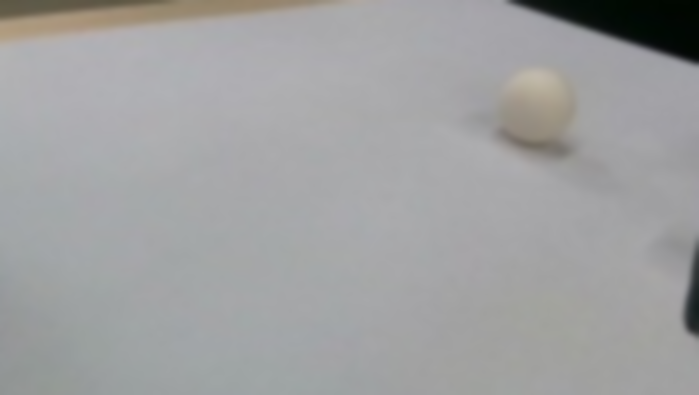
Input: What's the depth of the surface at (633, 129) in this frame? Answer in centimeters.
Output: 44.9
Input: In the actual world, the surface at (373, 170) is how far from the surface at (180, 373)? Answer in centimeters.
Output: 16.0
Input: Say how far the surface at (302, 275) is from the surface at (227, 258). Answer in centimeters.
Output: 2.8
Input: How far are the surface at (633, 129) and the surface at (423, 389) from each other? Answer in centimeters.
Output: 27.9
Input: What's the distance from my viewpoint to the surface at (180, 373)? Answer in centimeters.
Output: 21.6
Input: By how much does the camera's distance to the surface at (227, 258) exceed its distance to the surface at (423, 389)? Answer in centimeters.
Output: 3.9
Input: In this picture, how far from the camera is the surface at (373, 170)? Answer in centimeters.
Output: 34.9
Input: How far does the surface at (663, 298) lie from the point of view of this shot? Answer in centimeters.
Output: 29.7
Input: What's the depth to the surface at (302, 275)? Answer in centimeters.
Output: 26.9
